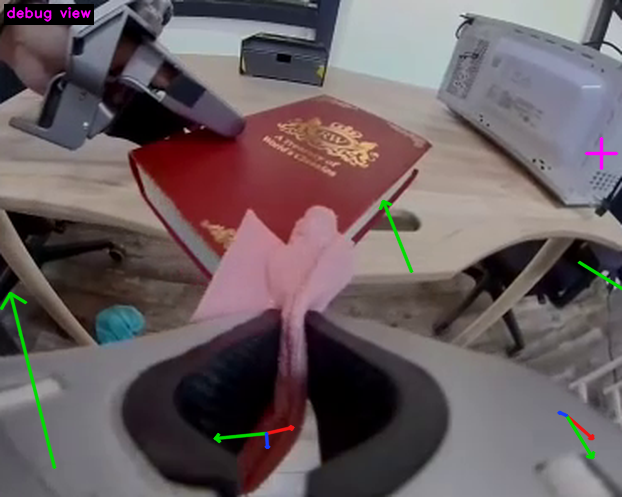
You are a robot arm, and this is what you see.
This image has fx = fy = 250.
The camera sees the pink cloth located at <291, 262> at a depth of 5 inches.
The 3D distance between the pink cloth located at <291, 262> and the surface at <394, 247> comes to 5 inches.
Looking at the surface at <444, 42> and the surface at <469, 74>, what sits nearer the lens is the surface at <469, 74>.
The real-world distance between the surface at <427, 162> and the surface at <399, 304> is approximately 33 inches.
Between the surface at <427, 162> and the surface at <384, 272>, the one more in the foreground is the surface at <384, 272>.
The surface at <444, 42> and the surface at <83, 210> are 59 inches apart.
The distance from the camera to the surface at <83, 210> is 7 inches.
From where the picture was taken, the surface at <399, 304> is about 42 inches away.
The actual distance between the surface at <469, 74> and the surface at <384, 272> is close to 22 inches.
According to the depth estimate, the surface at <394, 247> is 9 inches from the camera.
